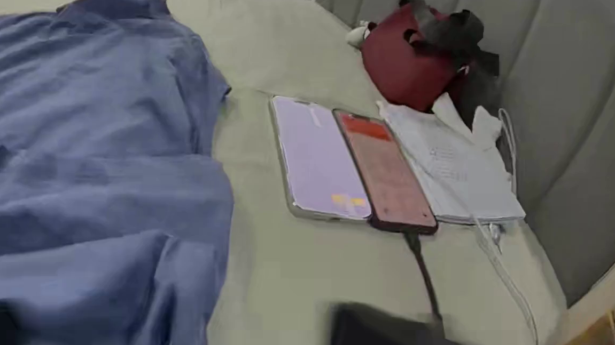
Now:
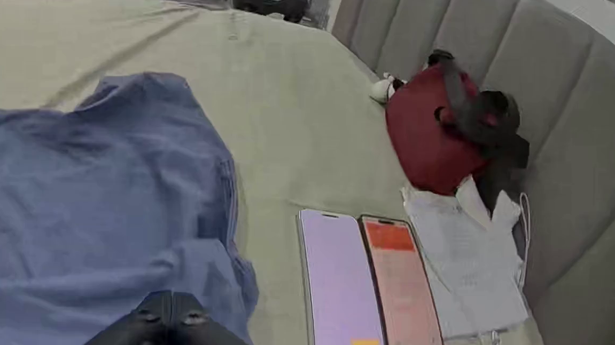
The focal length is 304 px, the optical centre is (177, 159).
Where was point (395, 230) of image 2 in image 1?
[371, 124]
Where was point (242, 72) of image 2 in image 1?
[223, 15]
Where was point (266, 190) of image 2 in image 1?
[239, 82]
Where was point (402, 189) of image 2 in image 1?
[378, 102]
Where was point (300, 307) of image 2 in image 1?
[274, 162]
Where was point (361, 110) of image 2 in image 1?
[337, 48]
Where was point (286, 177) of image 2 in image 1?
[259, 76]
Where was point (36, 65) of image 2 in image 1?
[32, 7]
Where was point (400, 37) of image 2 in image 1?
out of view
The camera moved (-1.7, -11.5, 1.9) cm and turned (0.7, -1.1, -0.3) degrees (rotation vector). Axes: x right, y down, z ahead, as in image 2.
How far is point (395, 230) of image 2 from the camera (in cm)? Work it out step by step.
In image 1: (371, 124)
Lens distortion: too large to triangulate
Depth by eye ~ 28.0 cm
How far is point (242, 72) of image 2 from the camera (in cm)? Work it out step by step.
In image 1: (223, 15)
Lens distortion: too large to triangulate
Depth by eye ~ 52.2 cm
